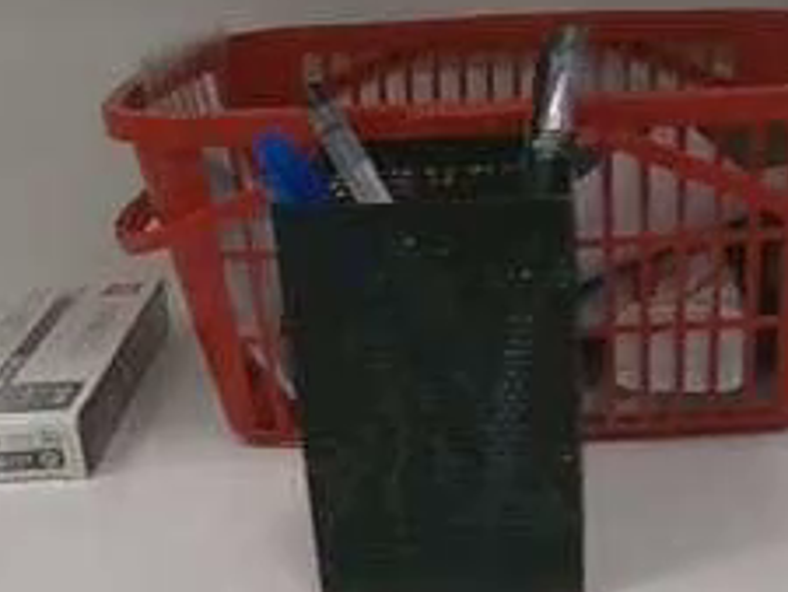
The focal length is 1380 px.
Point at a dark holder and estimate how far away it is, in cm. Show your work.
Location: (429, 299)
Opposite edges: (294, 377), (574, 366)
Size in the image = √((574 − 294)² + (377 − 366)²) = 280 px
Physical size ≈ 7.0 cm
Distance from the camera = focal length × physical size / size in the image = 1380 × 7.0 / 280 = 34.5 cm
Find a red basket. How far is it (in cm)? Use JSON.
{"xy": [730, 190], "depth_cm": 39.1}
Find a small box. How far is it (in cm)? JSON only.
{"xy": [22, 411], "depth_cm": 44.7}
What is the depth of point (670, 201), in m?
0.410
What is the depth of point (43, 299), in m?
0.550
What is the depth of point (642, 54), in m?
0.549
